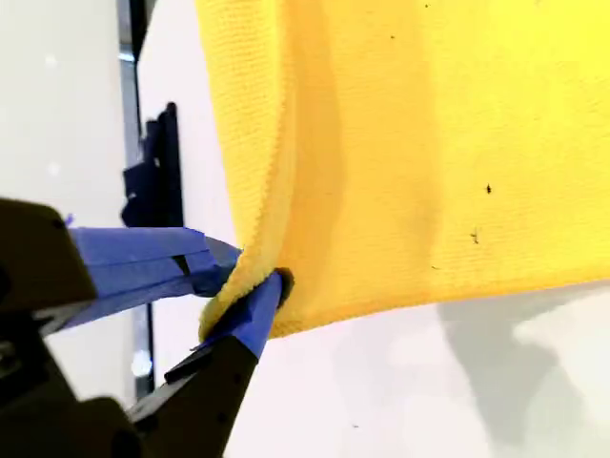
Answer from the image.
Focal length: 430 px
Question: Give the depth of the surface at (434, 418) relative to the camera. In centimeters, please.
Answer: 21.2 centimeters

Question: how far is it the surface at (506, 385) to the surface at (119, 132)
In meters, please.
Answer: 0.771 meters

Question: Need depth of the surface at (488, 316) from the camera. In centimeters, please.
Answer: 18.2 centimeters

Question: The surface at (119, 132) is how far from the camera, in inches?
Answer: 30.7 inches

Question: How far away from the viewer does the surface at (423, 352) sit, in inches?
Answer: 8.4 inches

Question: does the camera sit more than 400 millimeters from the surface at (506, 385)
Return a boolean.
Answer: false

